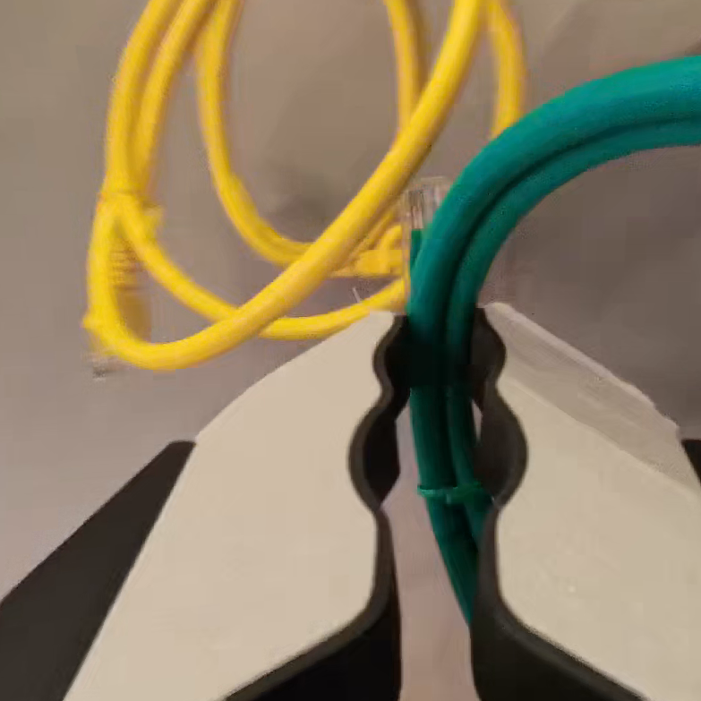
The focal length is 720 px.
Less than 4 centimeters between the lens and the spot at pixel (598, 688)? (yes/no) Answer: No.
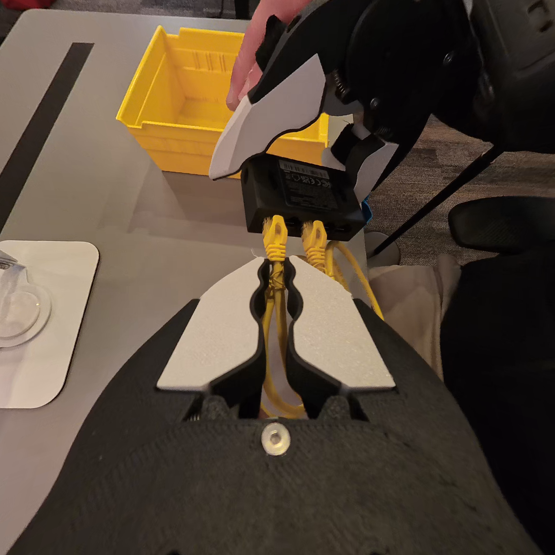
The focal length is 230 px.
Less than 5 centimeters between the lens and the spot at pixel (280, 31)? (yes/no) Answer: No.
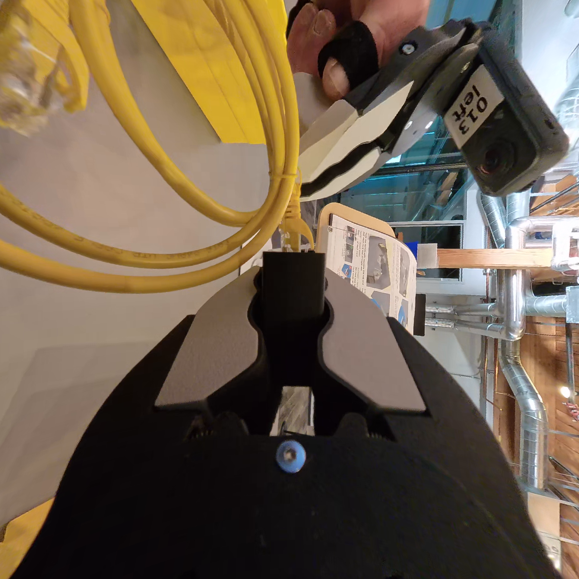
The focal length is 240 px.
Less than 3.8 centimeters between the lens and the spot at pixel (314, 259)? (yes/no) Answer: No.
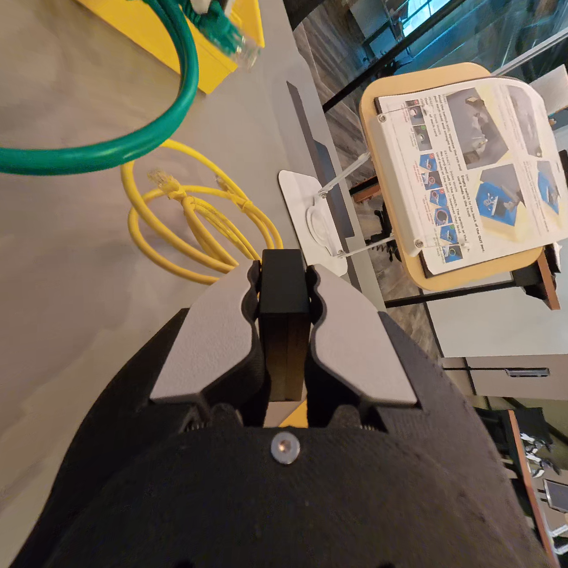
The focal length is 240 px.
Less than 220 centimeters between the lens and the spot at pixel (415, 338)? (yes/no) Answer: No.
